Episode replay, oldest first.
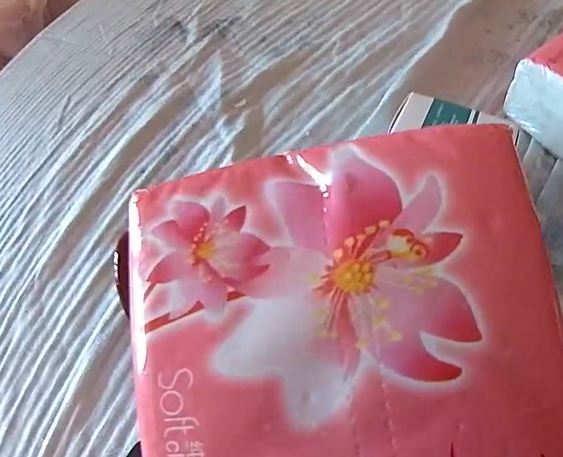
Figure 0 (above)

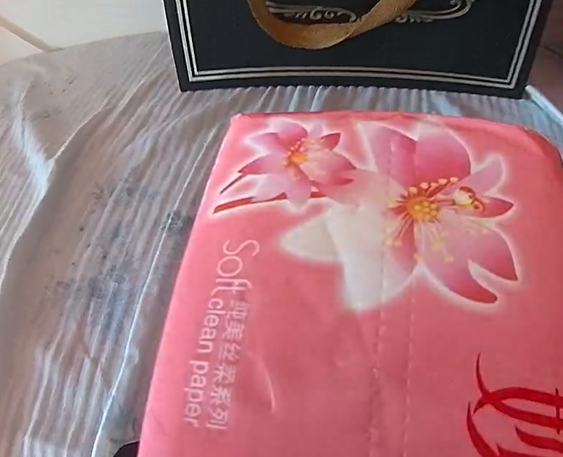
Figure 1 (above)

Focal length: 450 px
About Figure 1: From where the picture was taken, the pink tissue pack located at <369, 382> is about 7.6 centimetres away.
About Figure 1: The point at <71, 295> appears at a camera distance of 23.1 centimetres.
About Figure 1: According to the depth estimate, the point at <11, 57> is 45.0 centimetres from the camera.
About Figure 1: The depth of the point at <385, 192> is 10.3 centimetres.
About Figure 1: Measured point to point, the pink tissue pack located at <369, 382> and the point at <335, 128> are 7.0 centimetres apart.
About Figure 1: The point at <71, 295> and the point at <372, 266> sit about 20.0 centimetres from each other.
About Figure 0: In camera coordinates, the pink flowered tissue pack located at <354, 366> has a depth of 7.5 centimetres.
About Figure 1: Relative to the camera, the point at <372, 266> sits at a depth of 9.1 centimetres.
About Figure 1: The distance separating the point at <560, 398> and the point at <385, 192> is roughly 6.0 centimetres.
